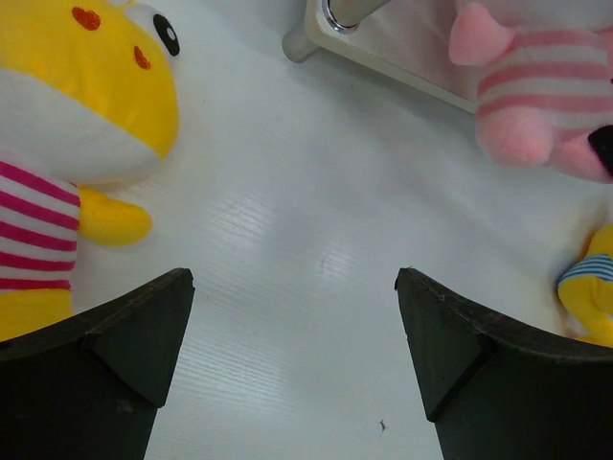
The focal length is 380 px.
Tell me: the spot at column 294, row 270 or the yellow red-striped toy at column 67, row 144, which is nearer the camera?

yellow red-striped toy at column 67, row 144

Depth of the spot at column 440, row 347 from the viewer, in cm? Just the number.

10.5

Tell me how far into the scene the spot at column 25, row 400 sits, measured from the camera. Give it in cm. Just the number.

6.3

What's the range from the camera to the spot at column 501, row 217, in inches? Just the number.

17.5

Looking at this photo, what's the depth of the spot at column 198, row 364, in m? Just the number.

0.276

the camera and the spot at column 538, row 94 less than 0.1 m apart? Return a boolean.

false

